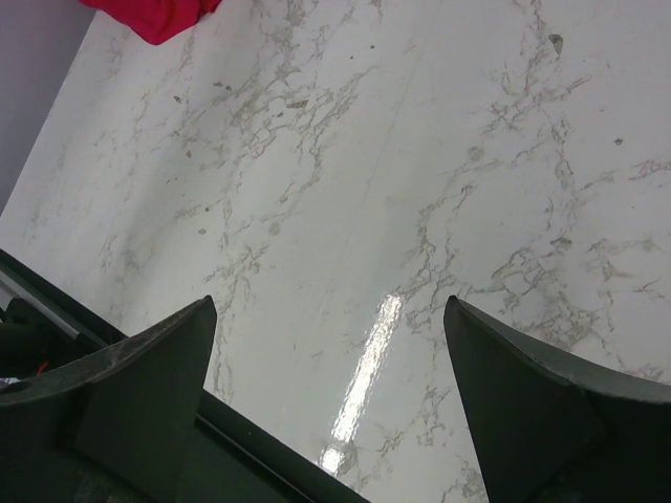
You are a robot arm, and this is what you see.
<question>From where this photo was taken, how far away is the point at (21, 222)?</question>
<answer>Seen from the camera, the point at (21, 222) lies at a depth of 60.5 cm.</answer>
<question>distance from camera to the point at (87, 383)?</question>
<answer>From where the picture was taken, the point at (87, 383) is about 7.7 cm away.</answer>
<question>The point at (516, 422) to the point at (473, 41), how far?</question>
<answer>The direct distance between the point at (516, 422) and the point at (473, 41) works out to 35.4 cm.</answer>
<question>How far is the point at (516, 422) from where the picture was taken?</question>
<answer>Measured from the camera, the point at (516, 422) is 9.2 cm away.</answer>
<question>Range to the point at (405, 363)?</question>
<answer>From the viewpoint of this photo, the point at (405, 363) is 31.5 cm away.</answer>
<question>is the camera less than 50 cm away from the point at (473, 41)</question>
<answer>Yep</answer>
